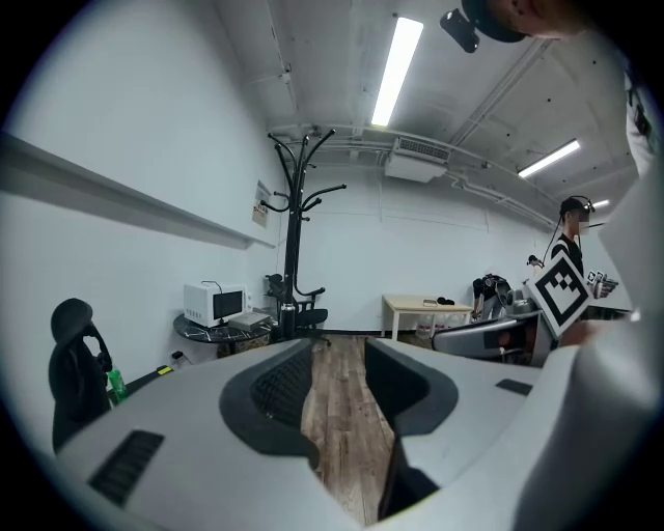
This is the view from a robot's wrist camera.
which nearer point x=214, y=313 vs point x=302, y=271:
Point x=214, y=313.
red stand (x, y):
Not found.
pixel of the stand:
x=293, y=239
